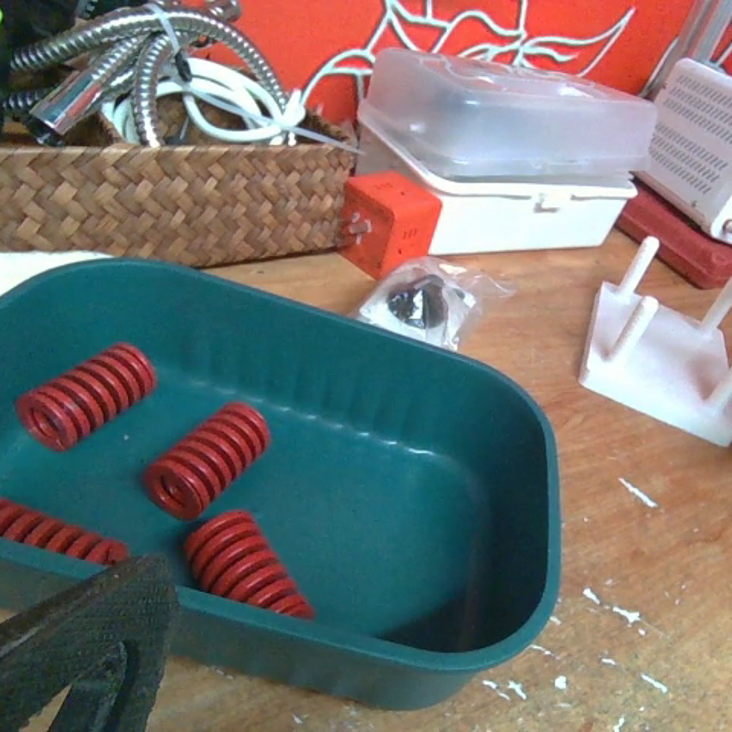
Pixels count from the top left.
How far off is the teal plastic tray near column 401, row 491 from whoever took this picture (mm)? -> about 307 mm
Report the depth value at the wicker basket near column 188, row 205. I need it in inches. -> about 14.2 in
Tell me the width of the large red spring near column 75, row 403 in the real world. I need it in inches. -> about 1.1 in
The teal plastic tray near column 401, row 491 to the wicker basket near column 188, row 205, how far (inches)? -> about 8.6 in
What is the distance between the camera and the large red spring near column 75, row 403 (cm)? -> about 26.0 cm
